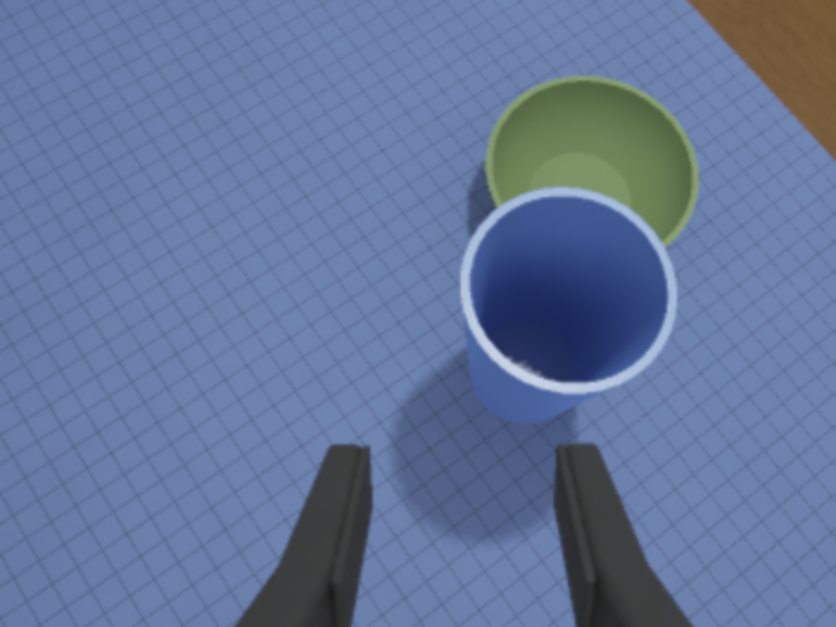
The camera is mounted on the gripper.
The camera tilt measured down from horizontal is 71 degrees.
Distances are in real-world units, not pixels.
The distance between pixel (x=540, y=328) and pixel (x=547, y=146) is 98 mm.
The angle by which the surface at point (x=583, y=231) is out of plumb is 6 degrees.
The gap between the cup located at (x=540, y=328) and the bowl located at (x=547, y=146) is 14 mm.
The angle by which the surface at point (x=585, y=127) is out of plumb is 42 degrees.
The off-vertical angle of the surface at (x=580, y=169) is 90 degrees.
